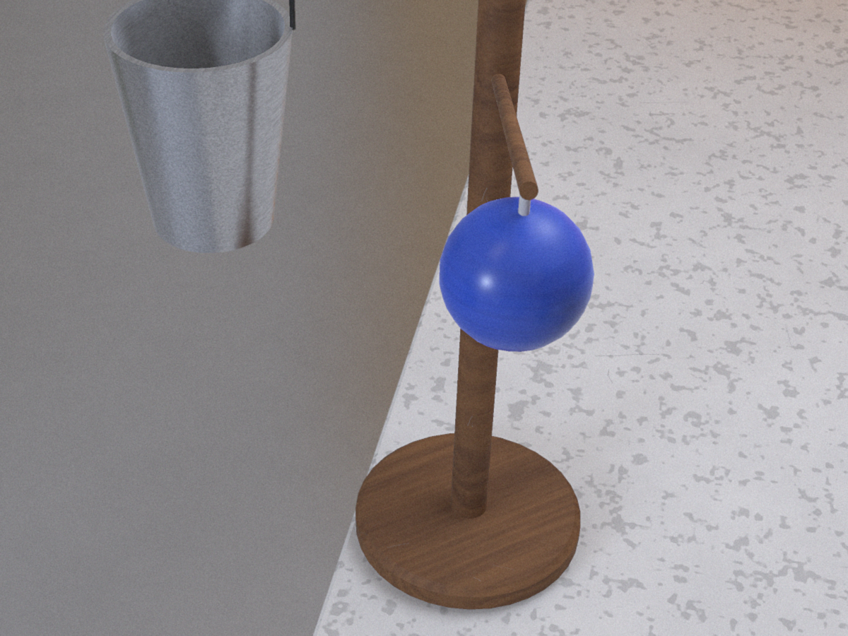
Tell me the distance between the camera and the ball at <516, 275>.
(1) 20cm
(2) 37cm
2
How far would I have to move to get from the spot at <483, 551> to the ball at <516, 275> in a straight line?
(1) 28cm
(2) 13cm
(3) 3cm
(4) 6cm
1
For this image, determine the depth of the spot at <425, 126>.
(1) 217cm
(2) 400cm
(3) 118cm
1
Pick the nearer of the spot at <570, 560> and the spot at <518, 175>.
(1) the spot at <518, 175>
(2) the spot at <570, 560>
1
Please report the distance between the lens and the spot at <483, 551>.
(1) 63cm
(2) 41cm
1
